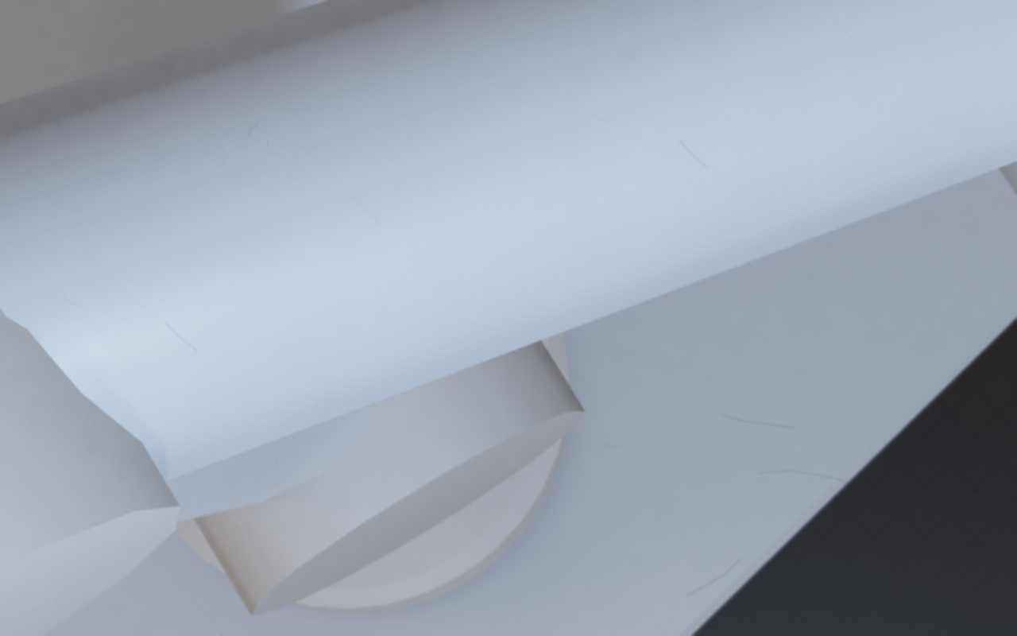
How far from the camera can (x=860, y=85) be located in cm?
43.6

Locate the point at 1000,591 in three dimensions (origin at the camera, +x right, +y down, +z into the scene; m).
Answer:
(0.247, 0.137, 1.400)

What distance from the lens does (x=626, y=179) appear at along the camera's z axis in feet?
1.383

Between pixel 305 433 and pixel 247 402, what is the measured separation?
10.6cm

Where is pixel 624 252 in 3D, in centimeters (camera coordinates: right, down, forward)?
(1.8, -1.0, 42.8)

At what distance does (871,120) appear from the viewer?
1.440 ft

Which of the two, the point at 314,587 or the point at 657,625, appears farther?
the point at 657,625

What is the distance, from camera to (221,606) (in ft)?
2.245

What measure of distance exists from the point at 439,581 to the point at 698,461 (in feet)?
0.250

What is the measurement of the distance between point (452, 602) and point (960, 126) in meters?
0.268

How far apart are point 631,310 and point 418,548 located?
0.285 feet

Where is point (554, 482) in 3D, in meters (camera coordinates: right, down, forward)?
(0.011, 0.040, 0.686)

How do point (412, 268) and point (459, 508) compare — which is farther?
point (459, 508)

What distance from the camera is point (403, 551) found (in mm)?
650

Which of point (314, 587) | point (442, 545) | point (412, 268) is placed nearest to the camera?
point (412, 268)

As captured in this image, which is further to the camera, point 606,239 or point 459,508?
point 459,508

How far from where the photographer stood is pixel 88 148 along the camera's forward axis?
0.398 m

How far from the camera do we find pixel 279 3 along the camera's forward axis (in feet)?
2.320

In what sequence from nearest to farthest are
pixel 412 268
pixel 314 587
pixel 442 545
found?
1. pixel 412 268
2. pixel 314 587
3. pixel 442 545

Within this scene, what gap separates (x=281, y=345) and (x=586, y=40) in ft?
0.217

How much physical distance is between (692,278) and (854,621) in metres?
0.978

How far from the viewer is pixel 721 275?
0.692m

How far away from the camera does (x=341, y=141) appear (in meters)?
0.406
